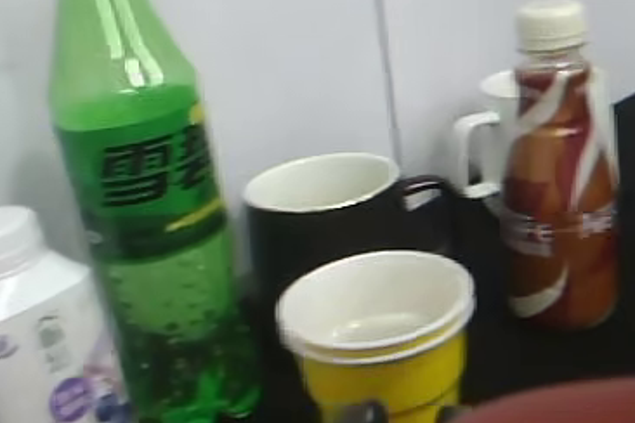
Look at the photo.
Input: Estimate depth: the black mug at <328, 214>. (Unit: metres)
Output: roughly 0.402 m
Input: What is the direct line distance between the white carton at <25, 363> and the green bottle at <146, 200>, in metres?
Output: roughly 0.077 m
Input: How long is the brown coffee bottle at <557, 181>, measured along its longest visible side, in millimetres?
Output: roughly 161 mm
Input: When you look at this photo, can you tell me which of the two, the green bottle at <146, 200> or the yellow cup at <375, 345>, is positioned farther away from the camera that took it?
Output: the green bottle
